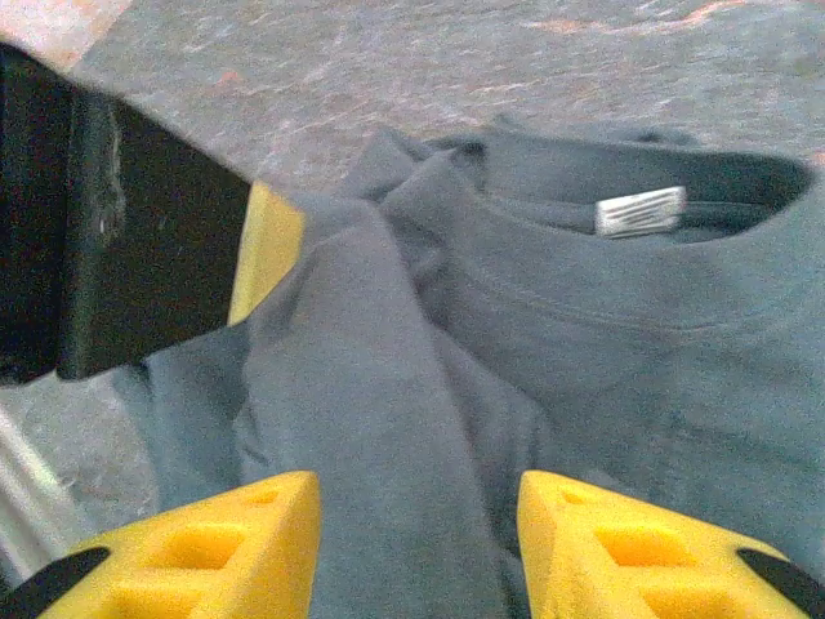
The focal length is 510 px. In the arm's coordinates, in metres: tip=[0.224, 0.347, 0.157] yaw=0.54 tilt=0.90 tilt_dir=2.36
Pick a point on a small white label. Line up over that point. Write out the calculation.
Small white label: at (642, 213)
Spot straight below the gripper: (470, 503)
Offset right in the picture ~ 0.060 m
Offset up in the picture ~ 0.090 m
Picture right, in the arm's axes = (cos(yaw), sin(yaw)) = (cos(0.54), sin(0.54)) = (0.858, 0.514)
Picture up, in the arm's axes = (-sin(yaw), cos(yaw)) = (-0.514, 0.858)
Move = offset right * picture right + offset up * picture up = 0.060 * (0.858, 0.514) + 0.090 * (-0.514, 0.858) = (0.005, 0.108) m
Goal = tip + move = (0.224, 0.347) + (0.005, 0.108) = (0.229, 0.455) m
Distance to move = sqrt(0.005**2 + 0.108**2) = 0.108 m
Lined up already (within 0.02 m)? 0.108 >= 0.02, so no
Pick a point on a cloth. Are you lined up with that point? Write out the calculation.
Cloth: at (454, 342)
Spot straight below the gripper: (470, 503)
Offset right in the picture ~ -0.011 m
Offset up in the picture ~ 0.059 m
Picture right, in the arm's axes = (cos(yaw), sin(yaw)) = (cos(0.54), sin(0.54)) = (0.858, 0.514)
Picture up, in the arm's axes = (-sin(yaw), cos(yaw)) = (-0.514, 0.858)
Move = offset right * picture right + offset up * picture up = -0.011 * (0.858, 0.514) + 0.059 * (-0.514, 0.858) = (-0.040, 0.045) m
Goal = tip + move = (0.224, 0.347) + (-0.040, 0.045) = (0.184, 0.392) m
Distance to move = sqrt((-0.040)**2 + 0.045**2) = 0.060 m
Lined up (within 0.02 m)? 0.060 >= 0.02, so no
